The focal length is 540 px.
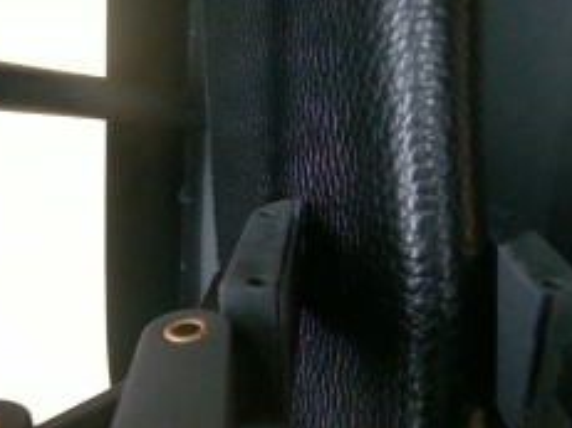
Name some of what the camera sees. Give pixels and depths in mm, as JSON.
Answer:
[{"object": "stand", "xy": [387, 166], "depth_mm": 87}]

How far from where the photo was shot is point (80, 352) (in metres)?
0.251

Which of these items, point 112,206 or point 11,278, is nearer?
point 112,206

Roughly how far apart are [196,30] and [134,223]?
0.064 metres

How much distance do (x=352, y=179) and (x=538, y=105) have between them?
0.053 metres

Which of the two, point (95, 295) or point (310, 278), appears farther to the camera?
point (95, 295)

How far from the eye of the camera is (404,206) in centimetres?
8.4

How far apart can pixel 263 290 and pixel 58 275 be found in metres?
0.210

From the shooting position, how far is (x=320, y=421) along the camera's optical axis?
0.333ft

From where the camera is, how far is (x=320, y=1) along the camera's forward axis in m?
0.099

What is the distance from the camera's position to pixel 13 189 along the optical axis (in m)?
0.279

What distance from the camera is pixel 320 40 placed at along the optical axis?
0.100m

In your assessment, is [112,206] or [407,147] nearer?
[407,147]

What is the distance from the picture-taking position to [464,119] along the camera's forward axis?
83mm

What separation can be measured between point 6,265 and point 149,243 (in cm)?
15.6

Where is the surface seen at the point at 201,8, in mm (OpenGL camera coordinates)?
(-27, 66, -174)

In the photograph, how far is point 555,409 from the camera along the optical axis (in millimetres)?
72

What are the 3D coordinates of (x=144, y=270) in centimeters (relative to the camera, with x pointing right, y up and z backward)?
(-4.5, -1.8, -17.6)
